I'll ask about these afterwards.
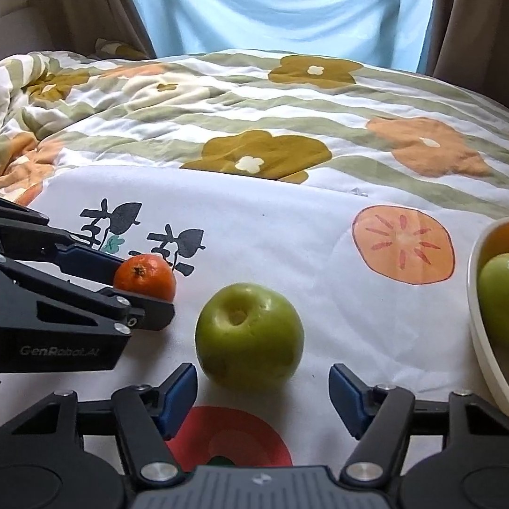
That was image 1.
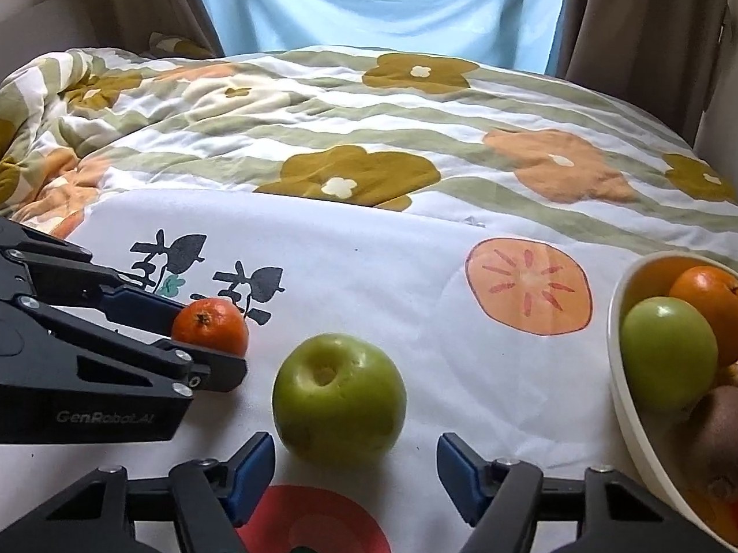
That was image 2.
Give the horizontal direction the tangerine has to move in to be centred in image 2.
Right
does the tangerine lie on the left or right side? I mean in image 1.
Left
